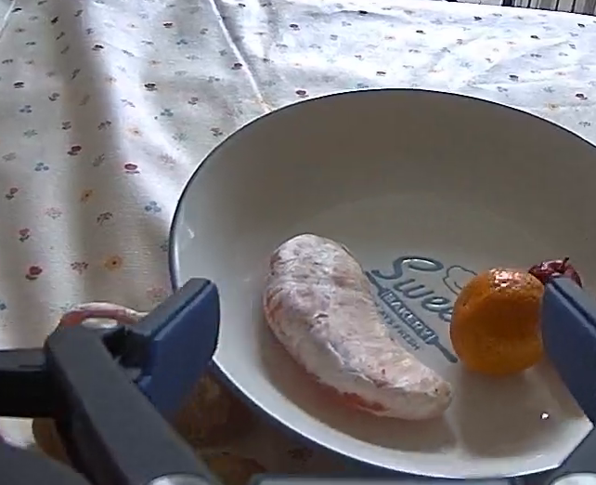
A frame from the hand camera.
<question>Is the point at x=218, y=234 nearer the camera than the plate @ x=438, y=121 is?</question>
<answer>yes</answer>
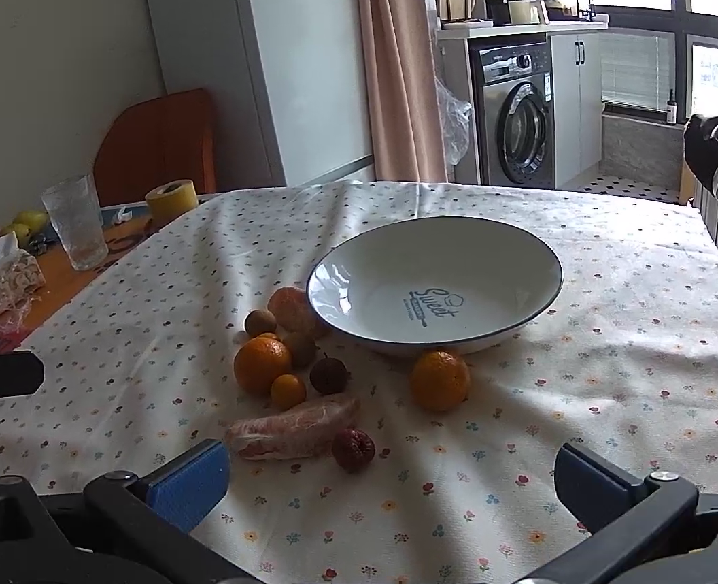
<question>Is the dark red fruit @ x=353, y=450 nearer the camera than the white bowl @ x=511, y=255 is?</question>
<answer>yes</answer>
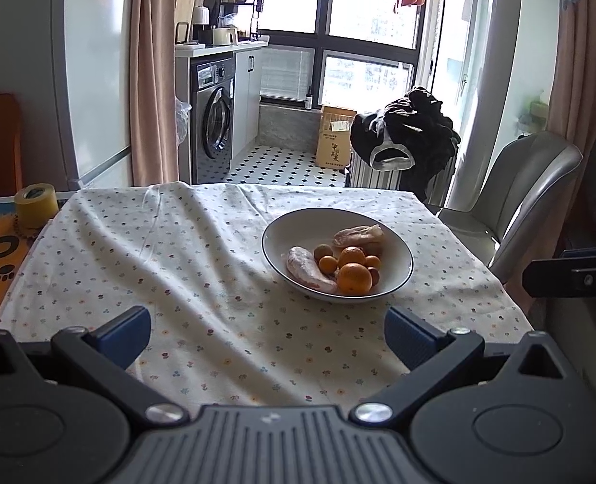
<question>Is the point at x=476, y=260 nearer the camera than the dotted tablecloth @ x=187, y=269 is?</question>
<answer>no</answer>
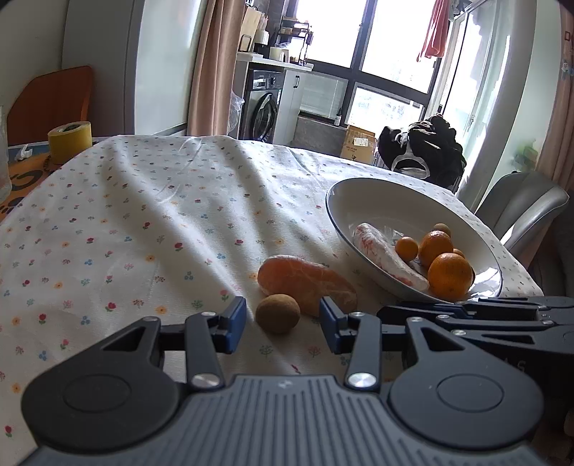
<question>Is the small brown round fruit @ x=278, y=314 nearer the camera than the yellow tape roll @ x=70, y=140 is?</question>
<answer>yes</answer>
